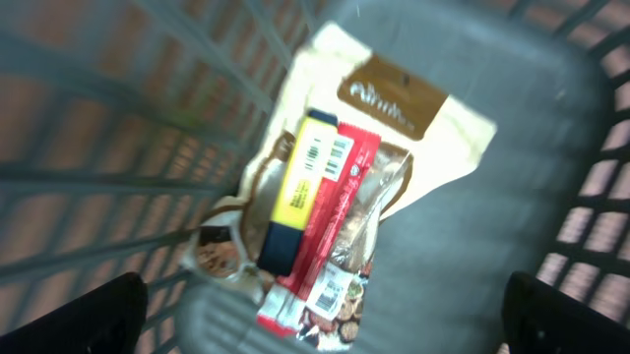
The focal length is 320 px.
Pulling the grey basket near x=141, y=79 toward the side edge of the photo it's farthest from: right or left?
right
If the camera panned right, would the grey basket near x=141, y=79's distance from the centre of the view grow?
yes
